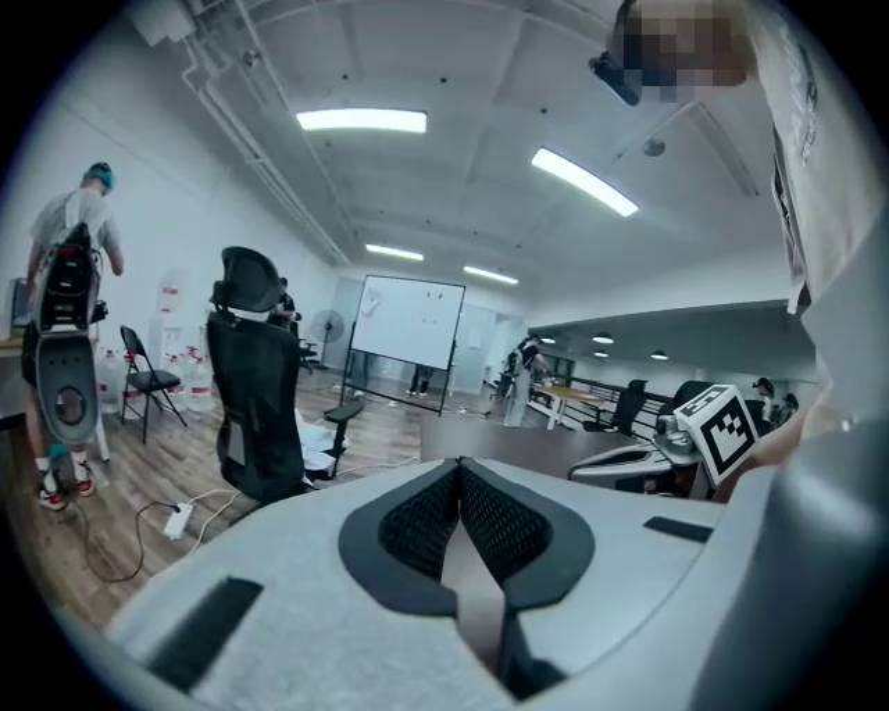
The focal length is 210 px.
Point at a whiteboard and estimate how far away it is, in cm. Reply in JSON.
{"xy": [406, 320], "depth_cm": 219.1}
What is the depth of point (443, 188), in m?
3.011
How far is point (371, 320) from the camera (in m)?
2.260
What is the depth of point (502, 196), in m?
2.961
